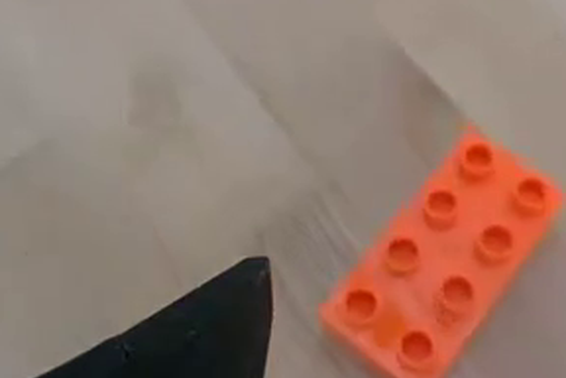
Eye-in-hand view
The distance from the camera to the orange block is 14.7 cm.
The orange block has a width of 3.1 cm.
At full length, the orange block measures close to 6.2 cm.
